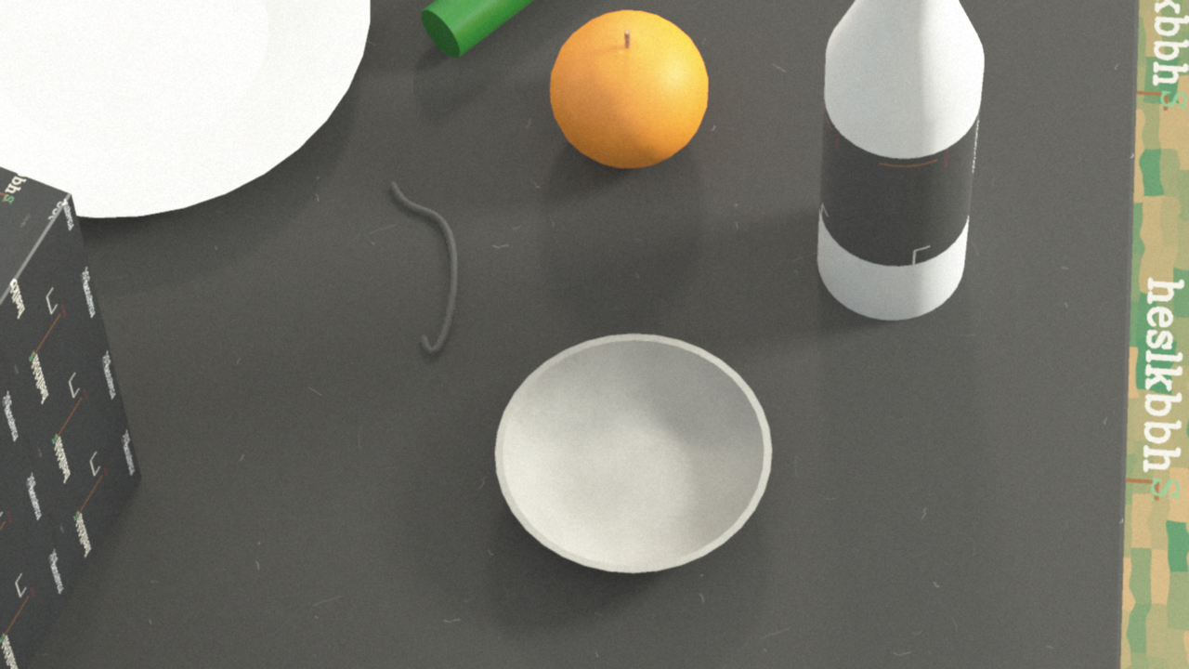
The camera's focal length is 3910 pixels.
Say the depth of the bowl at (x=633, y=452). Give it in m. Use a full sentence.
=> From the lens, the bowl at (x=633, y=452) is about 1.55 meters away.
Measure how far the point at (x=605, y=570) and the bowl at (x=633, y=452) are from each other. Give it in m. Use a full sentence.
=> The bowl at (x=633, y=452) lies at a distance from the point at (x=605, y=570) of about 0.07 meters.
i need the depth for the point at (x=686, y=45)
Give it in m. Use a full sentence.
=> The image puts the point at (x=686, y=45) at a depth of 1.60 meters.
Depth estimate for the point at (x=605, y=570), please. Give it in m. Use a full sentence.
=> The z-distance from the camera to the point at (x=605, y=570) is 1.50 meters.
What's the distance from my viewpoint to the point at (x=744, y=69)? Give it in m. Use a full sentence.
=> The point at (x=744, y=69) appears at a camera distance of 1.66 meters.
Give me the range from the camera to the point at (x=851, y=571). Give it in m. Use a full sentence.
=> The camera sees the point at (x=851, y=571) at a depth of 1.53 meters.
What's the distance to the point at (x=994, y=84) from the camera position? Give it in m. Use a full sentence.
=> The image puts the point at (x=994, y=84) at a depth of 1.65 meters.
